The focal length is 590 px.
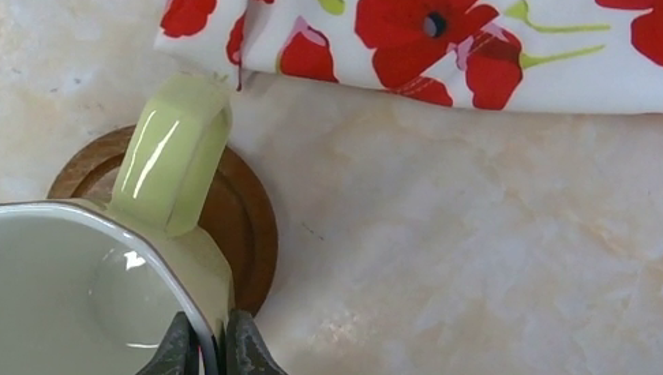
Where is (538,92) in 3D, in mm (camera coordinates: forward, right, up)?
(263, 83, 38)

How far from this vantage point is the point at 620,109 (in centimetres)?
26.3

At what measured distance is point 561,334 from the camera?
0.282 metres

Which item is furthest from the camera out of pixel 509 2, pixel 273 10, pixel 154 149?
pixel 509 2

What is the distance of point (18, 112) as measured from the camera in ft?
0.854

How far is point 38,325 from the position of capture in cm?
16.3

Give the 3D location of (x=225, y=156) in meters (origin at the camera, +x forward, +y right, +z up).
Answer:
(0.258, -0.047, 0.014)

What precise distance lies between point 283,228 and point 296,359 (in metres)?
0.062

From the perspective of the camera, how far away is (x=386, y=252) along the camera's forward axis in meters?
0.275

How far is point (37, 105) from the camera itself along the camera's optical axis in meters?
0.261

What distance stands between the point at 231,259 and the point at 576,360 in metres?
0.164

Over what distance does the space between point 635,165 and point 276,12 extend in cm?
17.0

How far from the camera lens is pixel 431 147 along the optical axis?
0.907 feet

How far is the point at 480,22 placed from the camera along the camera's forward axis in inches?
10.33

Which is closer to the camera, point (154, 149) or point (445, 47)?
point (154, 149)

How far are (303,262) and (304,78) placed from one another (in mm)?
82

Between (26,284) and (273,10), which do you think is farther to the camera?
(273,10)

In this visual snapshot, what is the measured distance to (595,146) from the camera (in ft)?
0.926

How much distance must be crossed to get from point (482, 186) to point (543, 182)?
0.027 meters

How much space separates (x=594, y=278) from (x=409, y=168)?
0.316 feet

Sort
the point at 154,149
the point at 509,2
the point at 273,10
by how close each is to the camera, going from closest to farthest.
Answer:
the point at 154,149 → the point at 273,10 → the point at 509,2

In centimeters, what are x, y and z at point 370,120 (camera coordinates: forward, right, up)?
(27.4, 1.6, 2.9)

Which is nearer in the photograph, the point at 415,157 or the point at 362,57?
the point at 362,57
